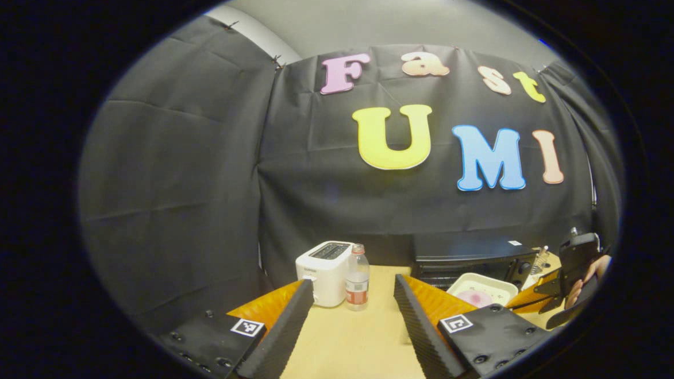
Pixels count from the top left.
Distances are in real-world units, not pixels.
the spot at (x=316, y=132) / the spot at (x=293, y=273) distance ... 83 cm
viewer distance to the spot at (x=444, y=218) ... 64 cm
the spot at (x=293, y=89) rearward offset from the spot at (x=216, y=149) ... 27 cm
the spot at (x=350, y=334) depth estimate ... 32 cm
